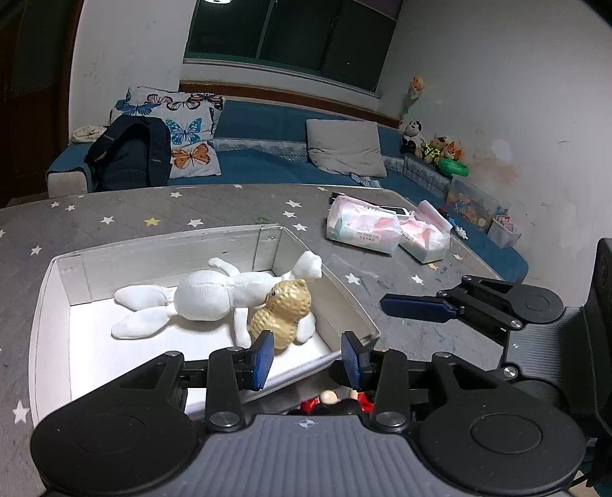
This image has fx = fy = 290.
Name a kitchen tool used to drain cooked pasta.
A colander
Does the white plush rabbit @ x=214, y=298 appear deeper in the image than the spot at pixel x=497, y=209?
no
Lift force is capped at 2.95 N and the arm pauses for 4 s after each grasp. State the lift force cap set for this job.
The lift force is capped at 2.95 N.
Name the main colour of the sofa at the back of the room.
The sofa is mainly blue.
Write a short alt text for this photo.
A robot gripper reaches over a star-patterned table with toys in an open box, with a sofa behind it.
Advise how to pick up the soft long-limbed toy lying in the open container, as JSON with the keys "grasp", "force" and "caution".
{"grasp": "around the middle of the body", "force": "gentle", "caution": "avoid pulling it by its floppy limbs"}
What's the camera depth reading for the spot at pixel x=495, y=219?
5.2 ft
